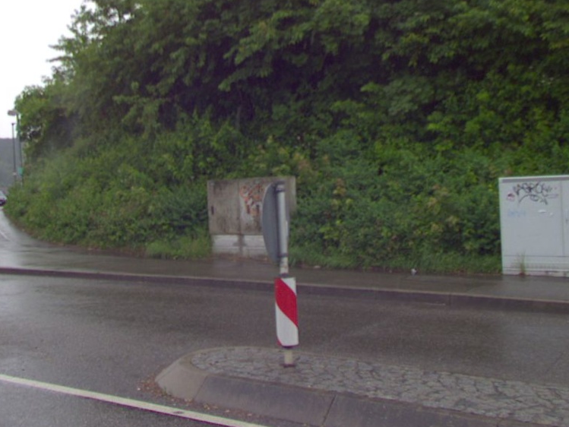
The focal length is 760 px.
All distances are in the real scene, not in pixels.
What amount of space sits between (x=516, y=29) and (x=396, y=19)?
7.74 ft

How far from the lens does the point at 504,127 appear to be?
16.0 meters

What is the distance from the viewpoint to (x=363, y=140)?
16.6 meters

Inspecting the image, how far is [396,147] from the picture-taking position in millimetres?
15663

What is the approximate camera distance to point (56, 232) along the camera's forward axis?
1886 cm

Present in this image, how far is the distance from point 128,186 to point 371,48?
6.64 metres

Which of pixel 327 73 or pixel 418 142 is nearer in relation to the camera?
pixel 418 142

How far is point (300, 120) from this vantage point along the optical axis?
1688cm

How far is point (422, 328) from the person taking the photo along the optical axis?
44.6 feet

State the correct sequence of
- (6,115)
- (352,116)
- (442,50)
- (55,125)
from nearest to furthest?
(442,50) → (352,116) → (6,115) → (55,125)

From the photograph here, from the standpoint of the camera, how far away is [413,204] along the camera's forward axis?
14.5 metres

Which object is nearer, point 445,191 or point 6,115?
point 445,191

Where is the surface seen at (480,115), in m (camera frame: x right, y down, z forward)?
(3.86, -1.94, 15.91)

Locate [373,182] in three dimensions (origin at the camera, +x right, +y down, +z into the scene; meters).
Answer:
(1.64, -0.57, 14.84)

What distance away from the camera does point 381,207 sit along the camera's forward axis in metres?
14.0

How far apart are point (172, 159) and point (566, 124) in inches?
322

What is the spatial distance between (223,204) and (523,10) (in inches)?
265

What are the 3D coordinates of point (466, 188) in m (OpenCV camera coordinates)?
(3.22, -0.47, 14.38)

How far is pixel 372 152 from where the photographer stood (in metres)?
16.1

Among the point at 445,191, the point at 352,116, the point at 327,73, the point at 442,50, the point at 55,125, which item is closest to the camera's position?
the point at 445,191

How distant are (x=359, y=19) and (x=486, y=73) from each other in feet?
9.34

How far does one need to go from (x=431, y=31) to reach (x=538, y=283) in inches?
216

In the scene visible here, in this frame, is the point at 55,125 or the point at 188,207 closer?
the point at 188,207
